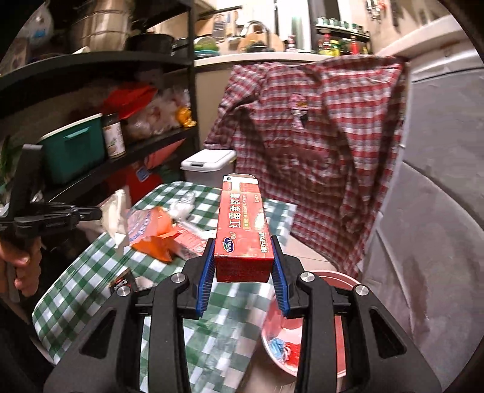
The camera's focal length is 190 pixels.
Vertically in the image, from the pink bin at pixel (291, 335) to the red carton at pixel (242, 230): up or down?
=> Up
Does the red carton at pixel (242, 230) stay within the width that fits between gripper fingers opened to 0.08 m?
=> Yes
If the pink bin at pixel (291, 335) stays put, does the red carton at pixel (242, 230) need a nudge closer to the camera or farther from the camera to meet it?
=> Farther
